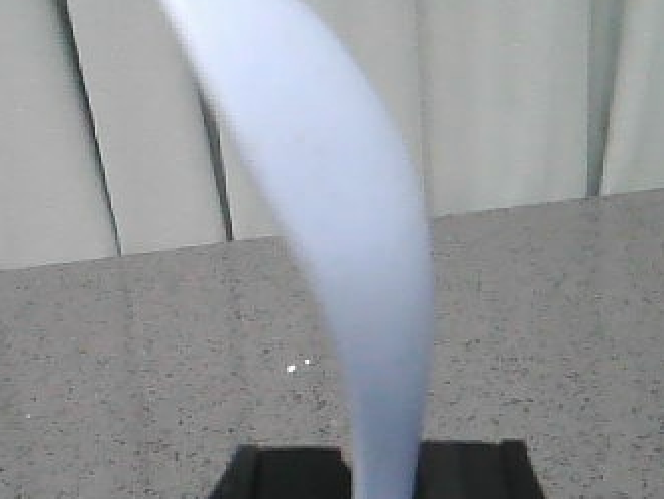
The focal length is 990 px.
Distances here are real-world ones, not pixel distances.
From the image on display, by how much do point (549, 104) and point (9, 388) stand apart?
0.426 m

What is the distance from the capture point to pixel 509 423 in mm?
534

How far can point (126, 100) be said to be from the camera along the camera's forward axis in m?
0.688

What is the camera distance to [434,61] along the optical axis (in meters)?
0.737

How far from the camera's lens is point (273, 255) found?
72.6 cm

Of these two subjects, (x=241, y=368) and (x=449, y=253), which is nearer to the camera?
(x=241, y=368)

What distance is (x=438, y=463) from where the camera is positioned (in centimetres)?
10.7

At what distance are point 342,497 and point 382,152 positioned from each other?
0.118 feet

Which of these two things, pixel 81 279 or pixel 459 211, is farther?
pixel 459 211

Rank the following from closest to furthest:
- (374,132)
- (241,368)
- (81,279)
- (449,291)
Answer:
1. (374,132)
2. (241,368)
3. (449,291)
4. (81,279)

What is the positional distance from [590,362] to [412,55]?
263 millimetres

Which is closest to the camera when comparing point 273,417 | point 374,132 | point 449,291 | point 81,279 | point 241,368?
point 374,132

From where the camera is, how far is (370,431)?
0.096 meters

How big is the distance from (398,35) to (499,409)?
0.289 metres

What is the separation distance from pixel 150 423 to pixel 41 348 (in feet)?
0.380

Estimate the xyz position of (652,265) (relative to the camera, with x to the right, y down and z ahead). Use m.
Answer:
(0.220, 0.011, 0.678)

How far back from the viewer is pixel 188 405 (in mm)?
568

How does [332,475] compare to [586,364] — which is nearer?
[332,475]

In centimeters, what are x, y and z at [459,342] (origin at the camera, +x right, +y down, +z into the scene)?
(7.8, 5.7, 60.8)

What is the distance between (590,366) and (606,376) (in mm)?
14

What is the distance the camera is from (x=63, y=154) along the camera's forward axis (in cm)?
70.1

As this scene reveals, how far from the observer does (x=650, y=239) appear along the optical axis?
28.04 inches

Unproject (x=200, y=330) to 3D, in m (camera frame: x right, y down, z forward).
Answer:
(-0.083, 0.052, 0.641)
